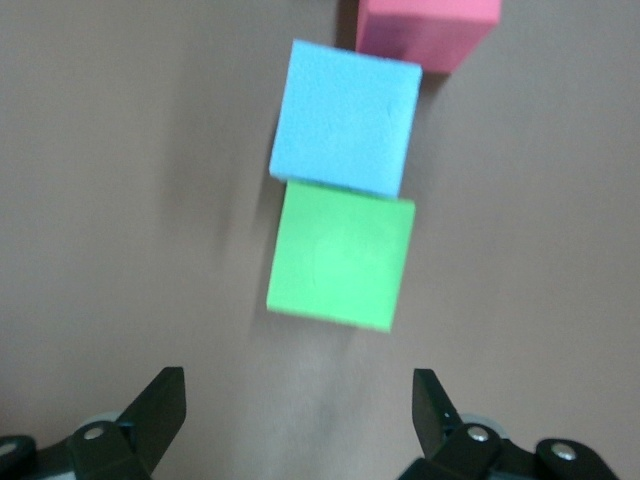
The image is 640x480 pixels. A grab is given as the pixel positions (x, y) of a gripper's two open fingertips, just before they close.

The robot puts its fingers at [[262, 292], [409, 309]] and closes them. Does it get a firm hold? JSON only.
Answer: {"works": false, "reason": "off_balance"}

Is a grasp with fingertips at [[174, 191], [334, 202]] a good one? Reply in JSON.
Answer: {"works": false, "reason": "finger_hits_object"}

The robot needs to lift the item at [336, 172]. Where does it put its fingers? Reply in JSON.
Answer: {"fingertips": [[255, 178], [422, 208]]}

